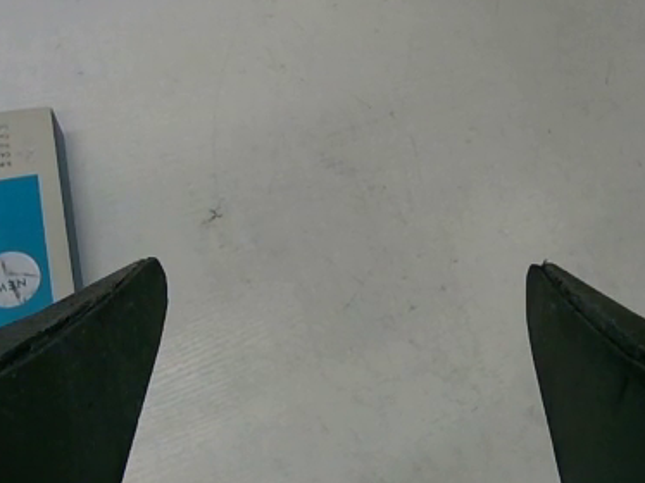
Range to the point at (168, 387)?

Approx. 15.0 in.

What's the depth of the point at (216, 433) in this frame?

Approx. 14.8 in.

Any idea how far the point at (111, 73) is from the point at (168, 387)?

Approx. 7.8 in.

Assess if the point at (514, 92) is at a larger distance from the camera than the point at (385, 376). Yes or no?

Yes.

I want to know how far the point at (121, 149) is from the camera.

Approx. 16.3 in.

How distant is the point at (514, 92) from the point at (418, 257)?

Approx. 5.9 in.

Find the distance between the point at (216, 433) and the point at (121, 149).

Approx. 6.9 in.

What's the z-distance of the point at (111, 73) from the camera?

Approx. 16.9 in.

